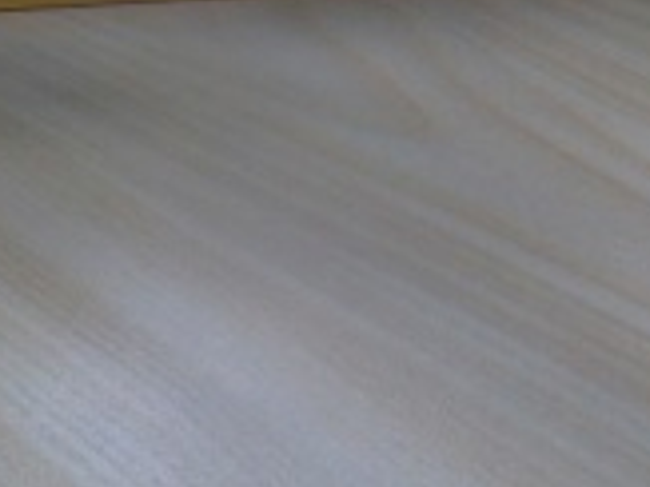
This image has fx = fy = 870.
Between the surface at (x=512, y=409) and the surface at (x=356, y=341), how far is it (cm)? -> approx 2.9 cm
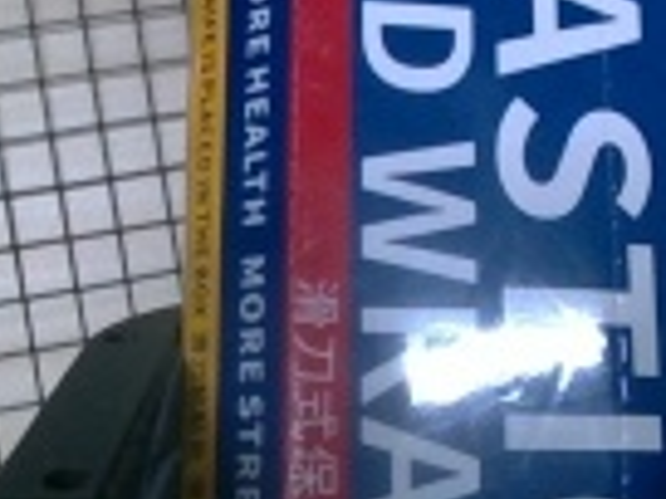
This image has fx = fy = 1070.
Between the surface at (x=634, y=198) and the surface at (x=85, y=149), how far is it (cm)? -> approx 19.6 cm
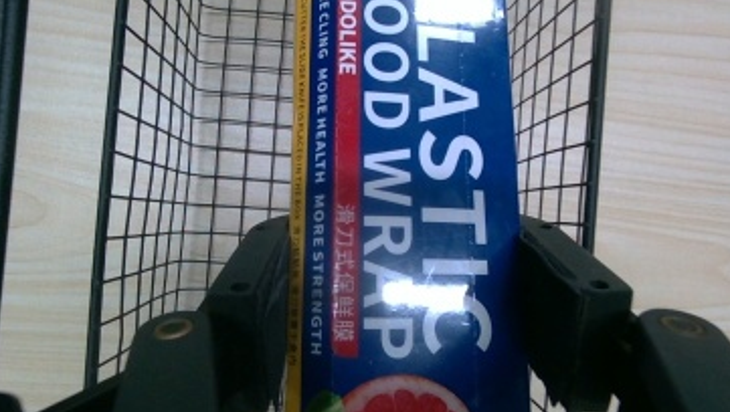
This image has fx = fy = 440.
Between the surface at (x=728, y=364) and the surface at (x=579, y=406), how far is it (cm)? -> approx 2.4 cm
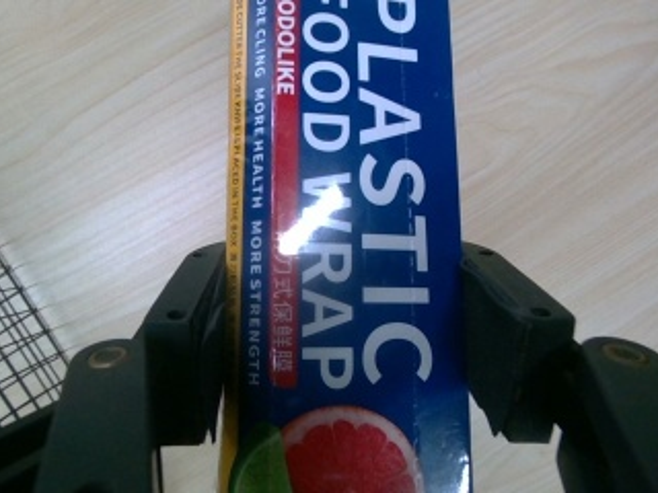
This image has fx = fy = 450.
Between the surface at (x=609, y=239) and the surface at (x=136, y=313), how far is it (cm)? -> approx 27.3 cm
